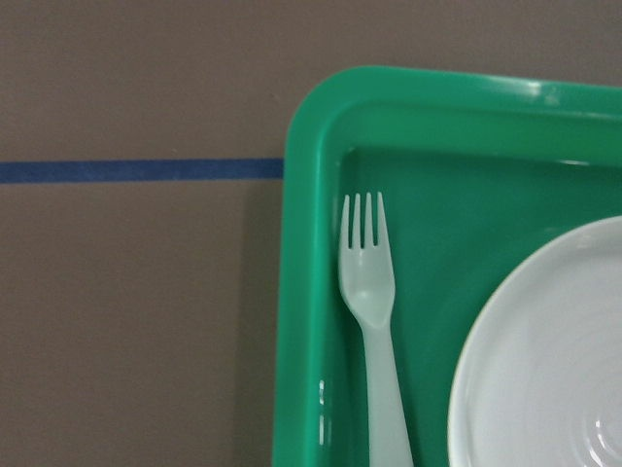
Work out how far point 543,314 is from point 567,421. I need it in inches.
1.9 in
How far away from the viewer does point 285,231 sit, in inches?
7.1 in
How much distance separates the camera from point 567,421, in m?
0.202 m
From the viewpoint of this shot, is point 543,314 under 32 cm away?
yep
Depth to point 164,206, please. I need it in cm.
21.4 cm
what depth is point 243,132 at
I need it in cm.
21.8 cm
